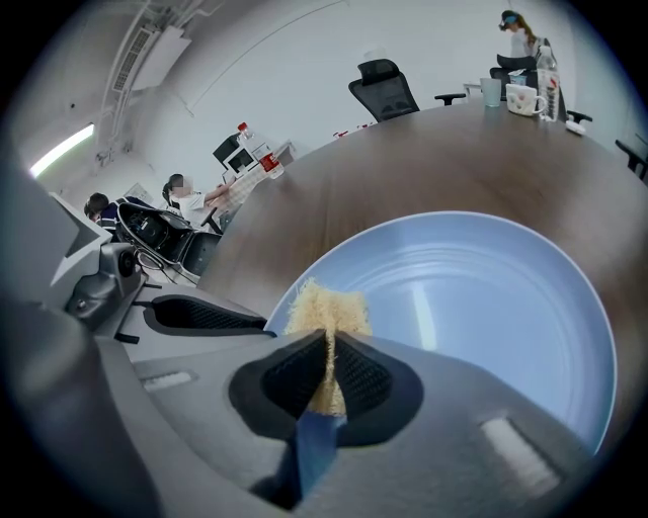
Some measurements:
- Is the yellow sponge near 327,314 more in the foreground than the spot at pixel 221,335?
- No.
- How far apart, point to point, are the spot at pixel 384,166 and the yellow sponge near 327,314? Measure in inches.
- They're about 10.3 inches apart.
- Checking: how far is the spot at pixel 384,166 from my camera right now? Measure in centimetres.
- 24.2 centimetres or so.
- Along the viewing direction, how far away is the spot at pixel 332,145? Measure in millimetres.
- It's roughly 480 millimetres from the lens.
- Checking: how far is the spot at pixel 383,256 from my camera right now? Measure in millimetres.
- Roughly 128 millimetres.
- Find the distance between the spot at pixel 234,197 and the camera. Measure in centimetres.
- Roughly 167.5 centimetres from the viewpoint.
